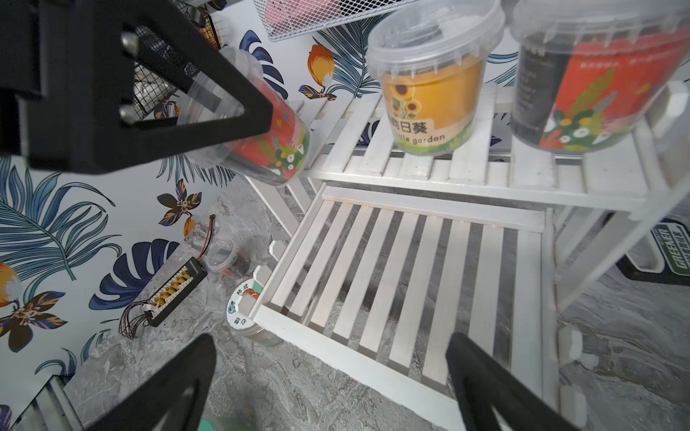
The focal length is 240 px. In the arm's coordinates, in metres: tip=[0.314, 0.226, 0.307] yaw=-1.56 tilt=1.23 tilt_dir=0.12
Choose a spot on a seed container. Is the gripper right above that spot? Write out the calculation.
Seed container: at (269, 146)
Spot straight below the gripper: (407, 420)
Offset right in the image ≈ -0.040 m
Offset up in the image ≈ 0.112 m
Image right, in the arm's axes = (cos(yaw), sin(yaw)) = (cos(-1.56), sin(-1.56)) = (0.011, -1.000)
Image up, in the arm's axes = (-sin(yaw), cos(yaw)) = (1.000, 0.011)
Move = offset right · image right + offset up · image up = -0.040 · (0.011, -1.000) + 0.112 · (1.000, 0.011) = (0.112, 0.041) m
New position = tip + move = (0.314, 0.226) + (0.112, 0.041) = (0.426, 0.267) m
Distance to move = √(0.112² + 0.041²) = 0.119 m
Lined up (within 0.02 m)? 0.119 ≥ 0.02, so no
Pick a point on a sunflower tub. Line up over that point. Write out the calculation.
Sunflower tub: at (426, 100)
Spot straight below the gripper: (407, 420)
Offset right in the image ≈ 0.060 m
Offset up in the image ≈ 0.104 m
Image right, in the arm's axes = (cos(yaw), sin(yaw)) = (cos(-1.56), sin(-1.56)) = (0.011, -1.000)
Image up, in the arm's axes = (-sin(yaw), cos(yaw)) = (1.000, 0.011)
Move = offset right · image right + offset up · image up = 0.060 · (0.011, -1.000) + 0.104 · (1.000, 0.011) = (0.105, -0.059) m
New position = tip + move = (0.314, 0.226) + (0.105, -0.059) = (0.419, 0.167) m
Distance to move = √(0.105² + (-0.059)²) = 0.120 m
Lined up before moving (within 0.02 m)? 0.120 ≥ 0.02, so no
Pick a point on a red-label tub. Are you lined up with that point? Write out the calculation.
Red-label tub: at (597, 82)
Spot straight below the gripper: (407, 420)
Offset right in the image ≈ 0.125 m
Offset up in the image ≈ 0.080 m
Image right, in the arm's axes = (cos(yaw), sin(yaw)) = (cos(-1.56), sin(-1.56)) = (0.011, -1.000)
Image up, in the arm's axes = (-sin(yaw), cos(yaw)) = (1.000, 0.011)
Move = offset right · image right + offset up · image up = 0.125 · (0.011, -1.000) + 0.080 · (1.000, 0.011) = (0.081, -0.124) m
New position = tip + move = (0.314, 0.226) + (0.081, -0.124) = (0.395, 0.102) m
Distance to move = √(0.081² + (-0.124)²) = 0.148 m
Lined up (within 0.02 m)? 0.148 ≥ 0.02, so no
